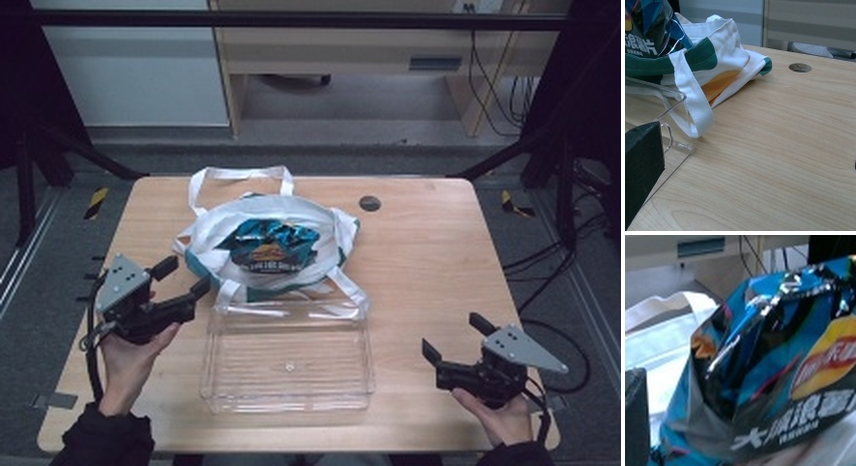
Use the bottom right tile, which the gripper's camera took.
(1) how far between the spot at pixel column 804, row 381 and the spot at pixel column 735, row 437
Options: 0.050 m | 0.100 m
Solution: 0.050 m
(2) Camera-wise, the spot at pixel column 704, row 435 or the chip bag near column 796, row 368, which is closer?
Options: the spot at pixel column 704, row 435 | the chip bag near column 796, row 368
Solution: the chip bag near column 796, row 368
(3) The spot at pixel column 735, row 437 — depth?
Options: 0.311 m | 0.157 m | 0.438 m | 0.221 m
Solution: 0.221 m
(4) Depth to the spot at pixel column 804, row 381, please.
Options: 0.222 m | 0.410 m
Solution: 0.222 m
(5) Estimate the true distance between the chip bag near column 796, row 368 and the spot at pixel column 684, row 246.
Options: 1.398 m | 0.666 m | 0.318 m
Solution: 1.398 m
(6) camera to the spot at pixel column 824, row 343 distance pls
Options: 0.213 m | 0.298 m
Solution: 0.213 m
